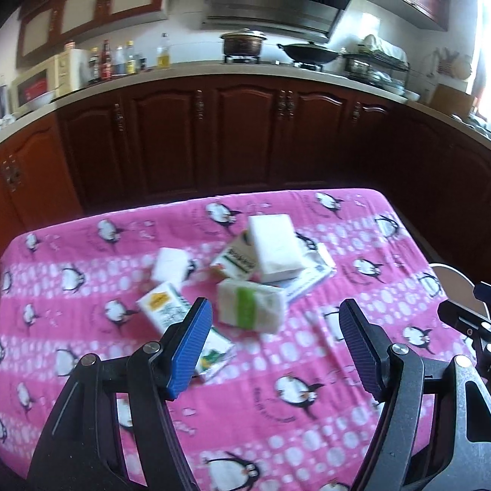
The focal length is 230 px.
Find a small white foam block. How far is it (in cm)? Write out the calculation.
Position in the image: (273, 234)
Edges: (270, 215), (283, 279)
Apparent size = √((283 - 270)² + (279 - 215)²) = 65 px
Real size ≈ 9.1 cm
Distance = focal length · real size / apparent size = 230 · 9.1 / 65 = 32.2 cm
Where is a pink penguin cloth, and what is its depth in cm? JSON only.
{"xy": [287, 416], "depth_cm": 19.6}
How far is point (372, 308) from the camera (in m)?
0.307
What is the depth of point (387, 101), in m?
1.104
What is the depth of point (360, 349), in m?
0.085
